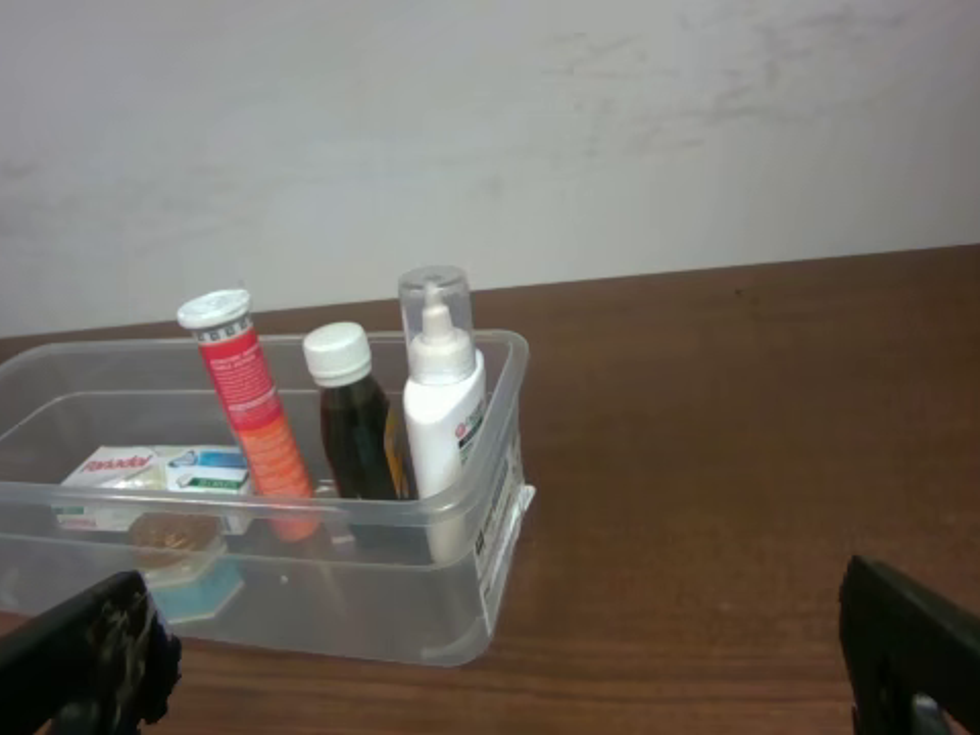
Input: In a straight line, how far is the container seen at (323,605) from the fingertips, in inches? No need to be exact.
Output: 8 in
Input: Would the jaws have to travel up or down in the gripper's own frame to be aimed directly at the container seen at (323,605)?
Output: down
